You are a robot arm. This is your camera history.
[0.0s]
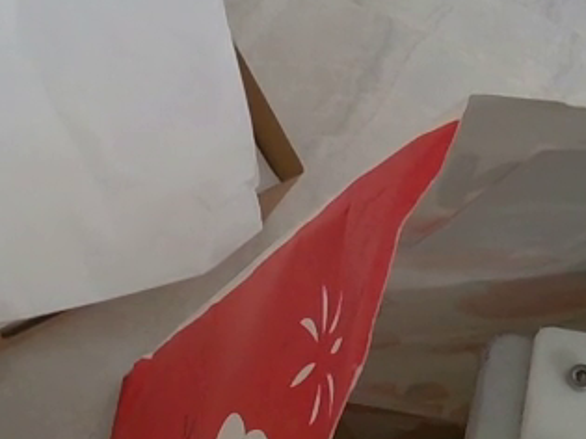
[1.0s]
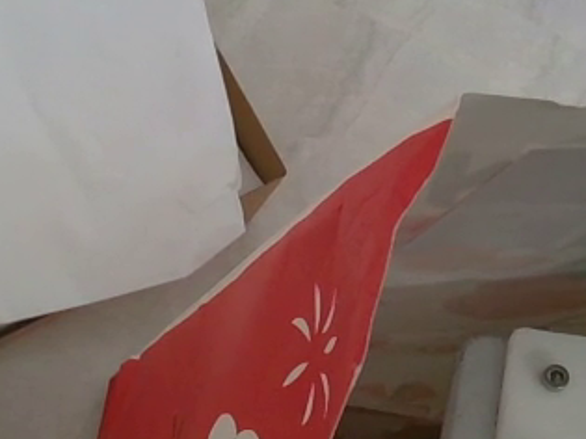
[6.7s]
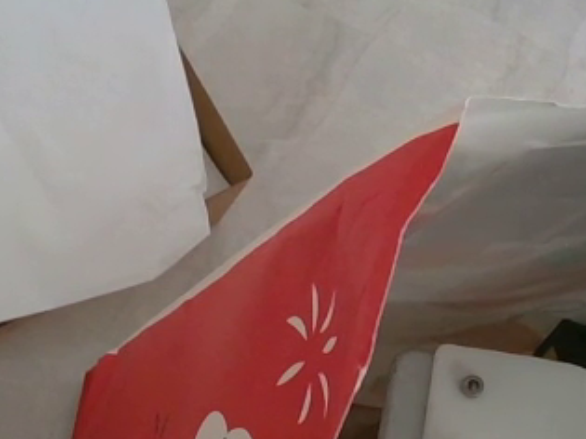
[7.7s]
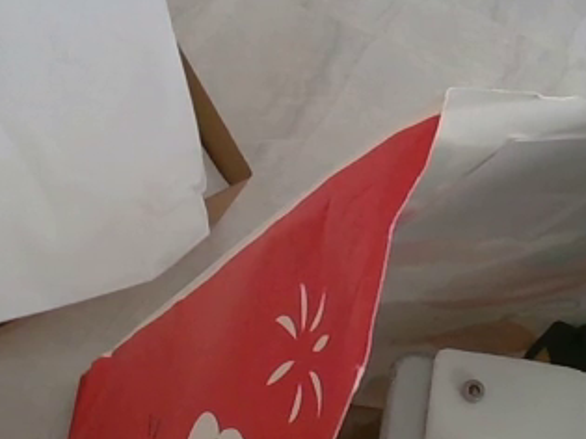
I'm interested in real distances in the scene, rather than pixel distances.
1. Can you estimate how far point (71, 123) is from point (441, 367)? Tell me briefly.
Approximately 7.8 inches.
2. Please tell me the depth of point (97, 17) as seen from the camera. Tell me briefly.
Looks like 12.9 inches.
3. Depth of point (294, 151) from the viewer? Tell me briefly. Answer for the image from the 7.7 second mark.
About 16.0 inches.
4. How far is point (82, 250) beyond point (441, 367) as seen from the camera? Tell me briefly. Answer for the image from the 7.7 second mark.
4.4 inches.
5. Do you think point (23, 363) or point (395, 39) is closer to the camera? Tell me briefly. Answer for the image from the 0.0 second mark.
Point (23, 363), I think.
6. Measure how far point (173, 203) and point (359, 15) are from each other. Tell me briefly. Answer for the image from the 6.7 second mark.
roughly 8.7 inches
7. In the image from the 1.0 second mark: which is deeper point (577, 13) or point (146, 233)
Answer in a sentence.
Point (577, 13) is further.
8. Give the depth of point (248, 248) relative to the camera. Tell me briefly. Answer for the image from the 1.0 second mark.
Somewhere near 14.6 inches.
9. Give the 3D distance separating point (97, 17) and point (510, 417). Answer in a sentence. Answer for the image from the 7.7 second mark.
It comes to 9.7 inches.
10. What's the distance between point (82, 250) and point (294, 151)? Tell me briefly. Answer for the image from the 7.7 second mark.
About 5.9 inches apart.
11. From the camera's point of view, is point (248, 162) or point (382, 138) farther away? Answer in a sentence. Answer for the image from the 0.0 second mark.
Point (382, 138) is the farther one.
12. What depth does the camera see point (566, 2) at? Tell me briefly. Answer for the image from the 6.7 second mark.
Looks like 20.9 inches.
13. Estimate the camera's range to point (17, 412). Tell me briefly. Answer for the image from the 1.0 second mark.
Roughly 12.2 inches.
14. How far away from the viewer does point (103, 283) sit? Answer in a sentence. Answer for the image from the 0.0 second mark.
Point (103, 283) sits about 11.5 inches away.
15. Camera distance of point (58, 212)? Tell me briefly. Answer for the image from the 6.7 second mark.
Maybe 11.7 inches.
